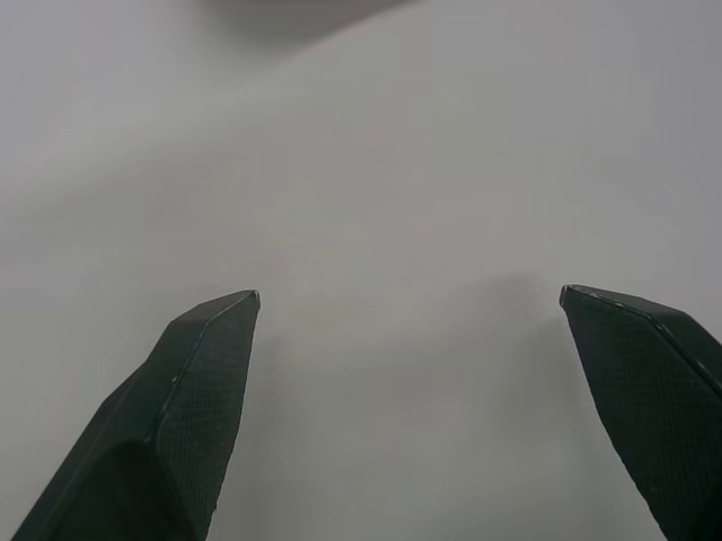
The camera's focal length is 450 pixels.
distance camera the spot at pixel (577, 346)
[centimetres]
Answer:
9.7 centimetres.
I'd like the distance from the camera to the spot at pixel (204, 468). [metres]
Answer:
0.068 metres.
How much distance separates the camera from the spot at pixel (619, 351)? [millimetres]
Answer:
79 millimetres.
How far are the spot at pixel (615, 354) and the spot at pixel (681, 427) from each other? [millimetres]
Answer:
19 millimetres.
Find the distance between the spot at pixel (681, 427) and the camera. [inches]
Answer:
2.5 inches.
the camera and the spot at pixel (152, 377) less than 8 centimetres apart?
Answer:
Yes.
